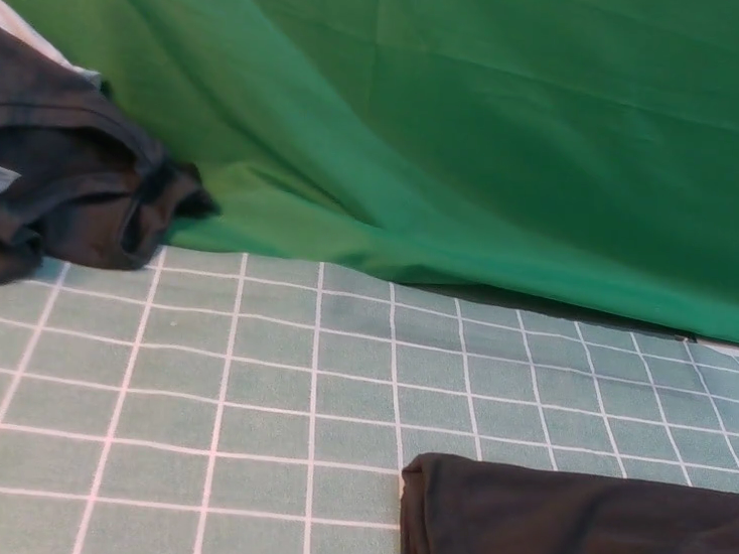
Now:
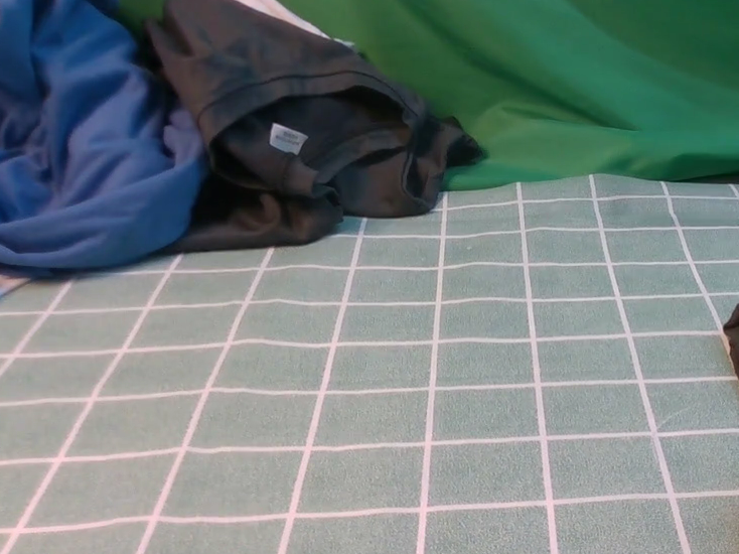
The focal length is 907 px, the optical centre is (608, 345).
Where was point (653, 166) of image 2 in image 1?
[387, 268]
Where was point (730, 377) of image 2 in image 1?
[394, 526]
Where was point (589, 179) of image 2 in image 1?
[319, 267]
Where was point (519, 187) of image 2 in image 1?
[244, 259]
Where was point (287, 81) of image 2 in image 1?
[10, 108]
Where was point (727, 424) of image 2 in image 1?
out of view
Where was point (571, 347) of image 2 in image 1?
[249, 467]
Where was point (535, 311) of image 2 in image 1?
[223, 417]
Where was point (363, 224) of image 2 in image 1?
[65, 271]
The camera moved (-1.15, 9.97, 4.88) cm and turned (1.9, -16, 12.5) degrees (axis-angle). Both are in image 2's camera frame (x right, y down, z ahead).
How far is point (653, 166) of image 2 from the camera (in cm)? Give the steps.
In image 1: (387, 268)
Lens distortion: small
Corrected for the turn = (387, 268) rotated by (-1.9, 16, -12.5) degrees = (635, 321)
Shift in y = 321 - 166 = 155 px
Pixels from centre = 321 - 345 = -24 px
Depth = (focal length · move down - pixels from centre · move ahead) / shift = (907 · 9.97 - (-24) · 4.88) / 155 = (9042.79 - (-117.12)) / 155 = 9159.91 / 155 = 59.1 cm
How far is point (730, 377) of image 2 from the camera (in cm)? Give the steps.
In image 1: (394, 526)
Lens distortion: small
Corrected for the turn = (394, 526) rotated by (-1.9, 16, -12.5) degrees = (695, 568)
Shift in y = 568 - 377 = 191 px
Pixels from centre = 568 - 345 = 223 px
Depth = (focal length · move down - pixels from centre · move ahead) / shift = (907 · 9.97 - 223 · 4.88) / 191 = (9042.79 - 1088.24) / 191 = 7954.55 / 191 = 41.6 cm
